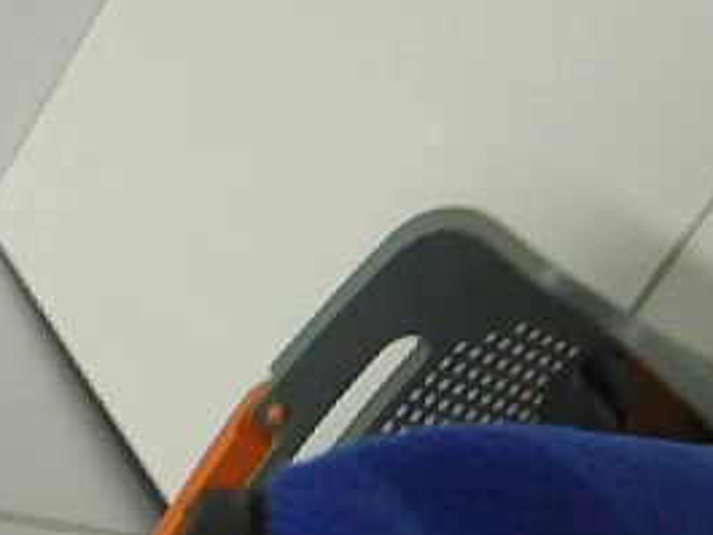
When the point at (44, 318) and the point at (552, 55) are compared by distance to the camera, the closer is the point at (552, 55).
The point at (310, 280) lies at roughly 84.2 centimetres from the camera.
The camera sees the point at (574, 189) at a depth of 72.7 centimetres.
